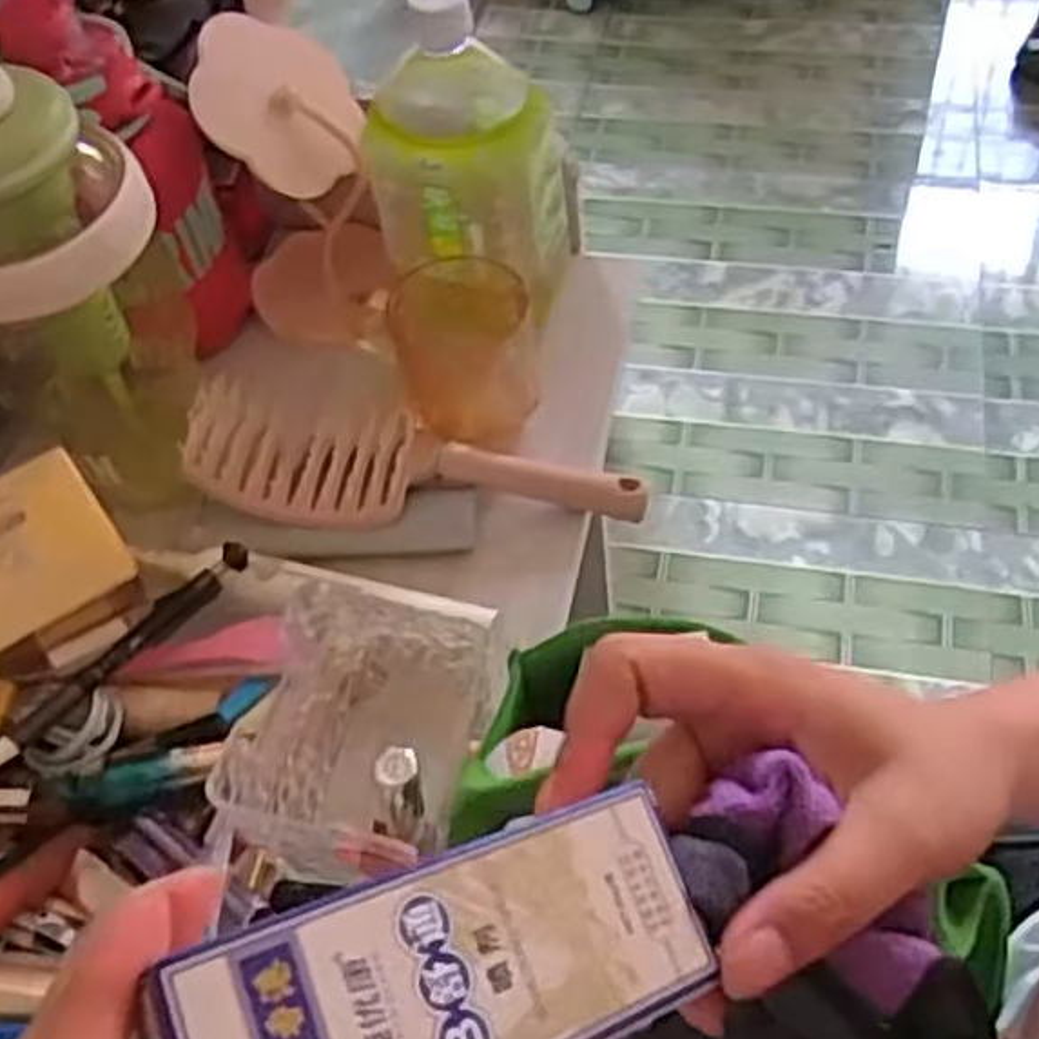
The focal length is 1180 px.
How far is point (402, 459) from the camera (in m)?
0.597
